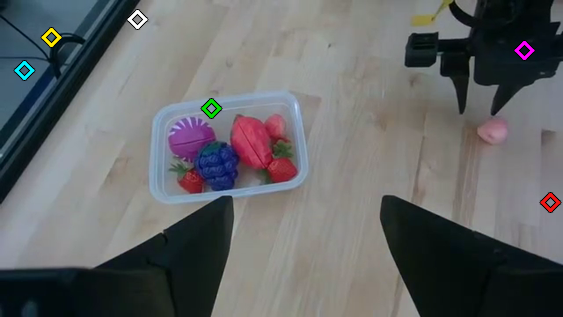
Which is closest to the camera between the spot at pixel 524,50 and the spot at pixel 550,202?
spot at pixel 524,50

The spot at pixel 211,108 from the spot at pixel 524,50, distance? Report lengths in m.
0.324

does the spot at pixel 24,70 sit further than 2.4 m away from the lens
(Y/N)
N.

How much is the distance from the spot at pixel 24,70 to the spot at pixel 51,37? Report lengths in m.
0.240

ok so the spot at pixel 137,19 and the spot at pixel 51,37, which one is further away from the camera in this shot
spot at pixel 51,37

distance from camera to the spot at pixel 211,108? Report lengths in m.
0.345

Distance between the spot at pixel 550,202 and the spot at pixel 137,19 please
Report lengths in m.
0.640

